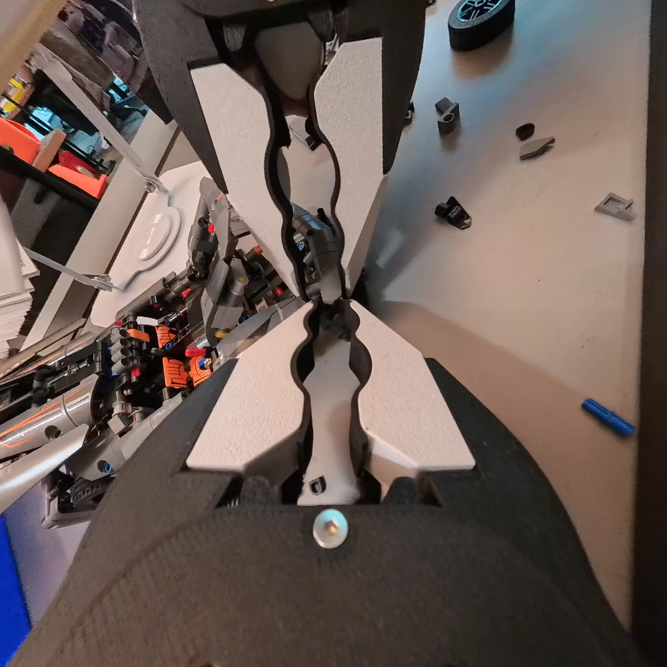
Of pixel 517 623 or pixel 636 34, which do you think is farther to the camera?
pixel 636 34

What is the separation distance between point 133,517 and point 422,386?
74 mm

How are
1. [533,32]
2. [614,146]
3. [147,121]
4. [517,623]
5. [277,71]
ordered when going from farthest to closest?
[147,121] → [533,32] → [614,146] → [277,71] → [517,623]

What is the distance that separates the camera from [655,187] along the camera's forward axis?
123mm

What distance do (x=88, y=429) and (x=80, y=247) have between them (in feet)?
1.496

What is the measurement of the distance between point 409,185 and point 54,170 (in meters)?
3.521

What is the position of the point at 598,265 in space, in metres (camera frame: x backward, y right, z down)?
(-0.128, 0.121, -0.031)

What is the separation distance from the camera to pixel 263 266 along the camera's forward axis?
17.4 centimetres

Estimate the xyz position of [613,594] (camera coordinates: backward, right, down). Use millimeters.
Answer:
(-95, 95, 88)

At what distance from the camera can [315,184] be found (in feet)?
0.783

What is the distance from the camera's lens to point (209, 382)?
8.5 centimetres

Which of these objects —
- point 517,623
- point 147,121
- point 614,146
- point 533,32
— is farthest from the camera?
point 147,121

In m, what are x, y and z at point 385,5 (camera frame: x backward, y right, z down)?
(-0.089, 0.017, -0.104)

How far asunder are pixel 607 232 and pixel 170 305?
266 millimetres

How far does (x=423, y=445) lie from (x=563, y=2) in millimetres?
298

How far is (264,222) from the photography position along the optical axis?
128 millimetres

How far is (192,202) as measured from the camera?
323 millimetres

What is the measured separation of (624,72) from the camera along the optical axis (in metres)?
0.151

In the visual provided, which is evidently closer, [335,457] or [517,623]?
[517,623]

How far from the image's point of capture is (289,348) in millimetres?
99

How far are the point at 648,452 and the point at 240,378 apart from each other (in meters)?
0.142

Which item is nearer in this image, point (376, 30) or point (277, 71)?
point (376, 30)

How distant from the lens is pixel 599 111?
150 mm
